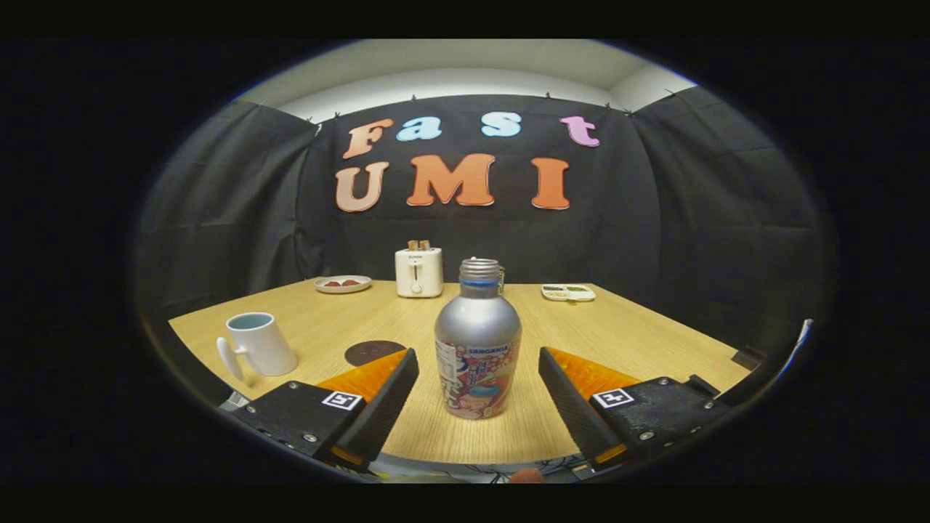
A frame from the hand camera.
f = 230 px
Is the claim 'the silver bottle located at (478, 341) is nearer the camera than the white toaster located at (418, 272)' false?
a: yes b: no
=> b
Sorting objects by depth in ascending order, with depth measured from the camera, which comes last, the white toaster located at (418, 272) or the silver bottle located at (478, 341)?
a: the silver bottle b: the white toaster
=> b
